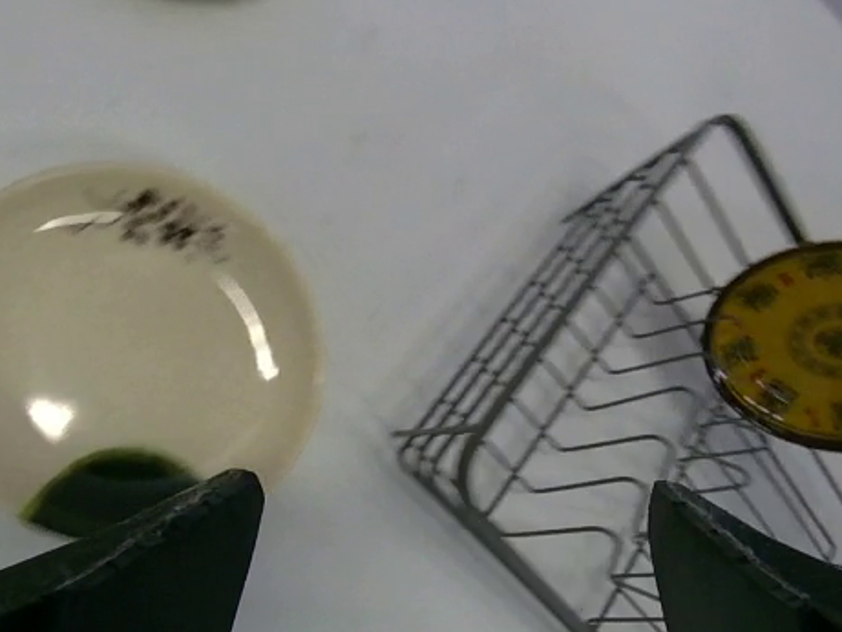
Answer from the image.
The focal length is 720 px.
Moving forward 51 cm along where it's aimed, does the hand stay short of the dish rack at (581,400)?
(A) No (B) Yes
(A) No
How much do the fingers need to go left or right to get in line with the cream plate at (115,337)?
(A) 14.5 cm right (B) 14.5 cm left
(B) 14.5 cm left
What is the forward (approach-axis) distance from the jaw tips to the dark yellow patterned plate at (833,340)?
(A) 66.7 cm (B) 30.5 cm (C) 20.6 cm (D) 45.1 cm
(C) 20.6 cm
